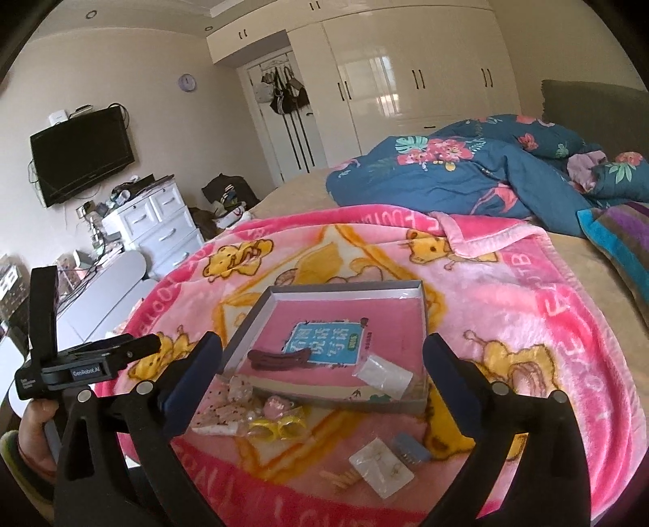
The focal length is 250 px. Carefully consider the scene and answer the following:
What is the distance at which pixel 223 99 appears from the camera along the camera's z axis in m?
2.362

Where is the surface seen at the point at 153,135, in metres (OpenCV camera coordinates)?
(-1.418, -1.096, 1.508)

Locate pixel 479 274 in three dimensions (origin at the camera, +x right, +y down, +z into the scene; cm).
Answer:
(29.5, 1.4, 40.3)

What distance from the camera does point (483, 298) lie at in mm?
358

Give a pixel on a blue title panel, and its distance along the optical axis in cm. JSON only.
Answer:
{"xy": [338, 343], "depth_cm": 38.0}

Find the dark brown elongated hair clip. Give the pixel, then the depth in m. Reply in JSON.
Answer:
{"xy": [280, 358], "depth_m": 0.370}

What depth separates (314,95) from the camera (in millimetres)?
2232

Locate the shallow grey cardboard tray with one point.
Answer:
[422, 324]

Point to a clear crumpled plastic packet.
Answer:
[383,373]

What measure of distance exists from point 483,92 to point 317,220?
8.484ft

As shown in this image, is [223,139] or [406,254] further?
[223,139]

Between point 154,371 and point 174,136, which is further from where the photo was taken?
point 174,136

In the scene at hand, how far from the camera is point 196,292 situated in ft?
2.005

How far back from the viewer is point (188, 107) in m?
1.848

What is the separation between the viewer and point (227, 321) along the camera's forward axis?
1.623ft

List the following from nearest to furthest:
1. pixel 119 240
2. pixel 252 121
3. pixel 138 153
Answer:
pixel 119 240 → pixel 138 153 → pixel 252 121

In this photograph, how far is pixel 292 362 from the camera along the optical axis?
0.359 m

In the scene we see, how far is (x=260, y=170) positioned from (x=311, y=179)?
2019 millimetres

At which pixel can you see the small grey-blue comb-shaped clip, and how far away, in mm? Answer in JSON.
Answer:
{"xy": [411, 445], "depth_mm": 196}

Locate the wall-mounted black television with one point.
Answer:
(81, 156)

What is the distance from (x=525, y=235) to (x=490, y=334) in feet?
0.948

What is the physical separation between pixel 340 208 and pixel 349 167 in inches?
15.07

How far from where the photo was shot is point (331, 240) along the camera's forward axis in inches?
26.69
